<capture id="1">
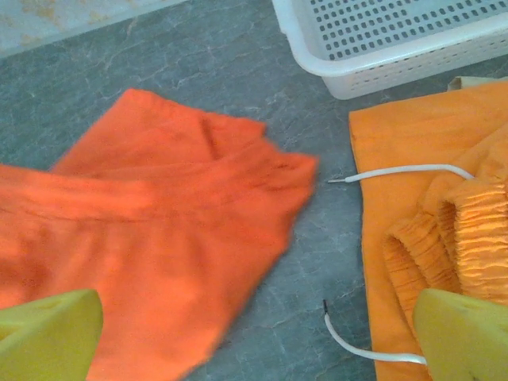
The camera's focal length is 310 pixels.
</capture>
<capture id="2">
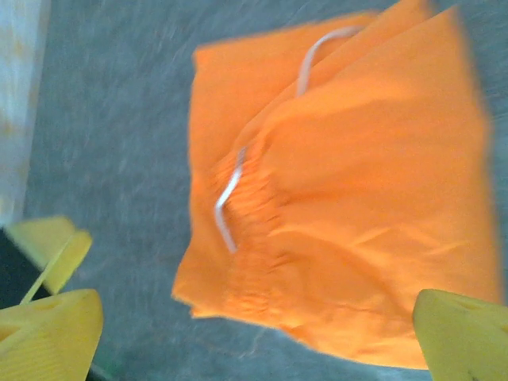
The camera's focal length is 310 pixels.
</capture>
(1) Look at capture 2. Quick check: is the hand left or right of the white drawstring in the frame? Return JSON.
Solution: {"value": "left"}
